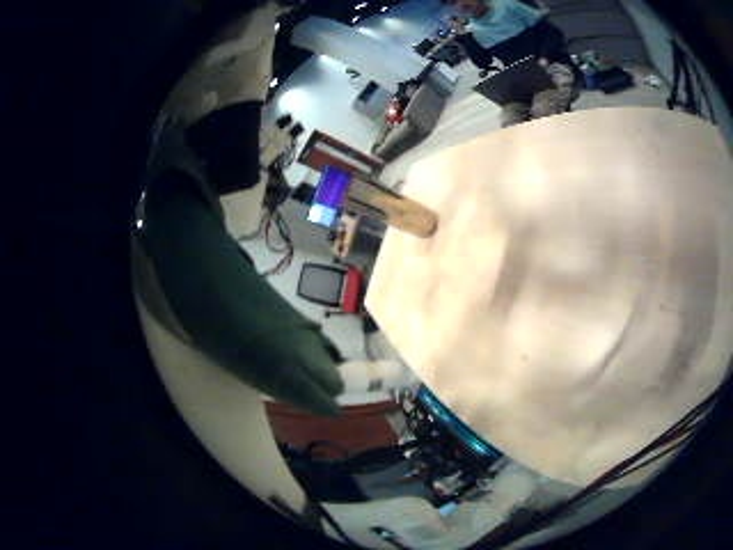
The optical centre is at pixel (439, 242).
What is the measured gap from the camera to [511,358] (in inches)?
10.35

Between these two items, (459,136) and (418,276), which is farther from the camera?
(459,136)

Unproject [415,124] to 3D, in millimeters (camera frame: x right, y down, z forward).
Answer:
(-397, -1850, 2374)

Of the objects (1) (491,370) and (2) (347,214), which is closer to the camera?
(1) (491,370)

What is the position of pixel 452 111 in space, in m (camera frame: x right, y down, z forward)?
(0.185, -2.098, 2.334)

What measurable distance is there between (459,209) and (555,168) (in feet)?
0.898

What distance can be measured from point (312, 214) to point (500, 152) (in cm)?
219.0

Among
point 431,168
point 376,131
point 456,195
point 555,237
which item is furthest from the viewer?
point 376,131

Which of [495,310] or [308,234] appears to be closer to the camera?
[495,310]

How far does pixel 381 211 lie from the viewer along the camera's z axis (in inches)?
17.23

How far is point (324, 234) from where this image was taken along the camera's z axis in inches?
85.34

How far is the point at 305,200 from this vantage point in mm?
2485

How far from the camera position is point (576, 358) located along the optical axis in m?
0.188

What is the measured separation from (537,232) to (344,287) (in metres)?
2.036

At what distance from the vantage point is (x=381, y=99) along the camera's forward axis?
2.793 meters

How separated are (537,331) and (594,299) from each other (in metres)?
0.110

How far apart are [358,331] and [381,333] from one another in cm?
52.8

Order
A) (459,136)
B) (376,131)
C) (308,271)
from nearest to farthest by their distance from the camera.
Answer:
(308,271) < (459,136) < (376,131)

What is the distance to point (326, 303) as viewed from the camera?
5.558ft

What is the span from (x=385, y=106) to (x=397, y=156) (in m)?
1.191

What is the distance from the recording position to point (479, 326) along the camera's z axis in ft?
1.096

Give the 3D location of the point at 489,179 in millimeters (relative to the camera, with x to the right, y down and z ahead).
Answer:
(131, -168, 441)

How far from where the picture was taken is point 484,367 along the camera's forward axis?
0.292 meters
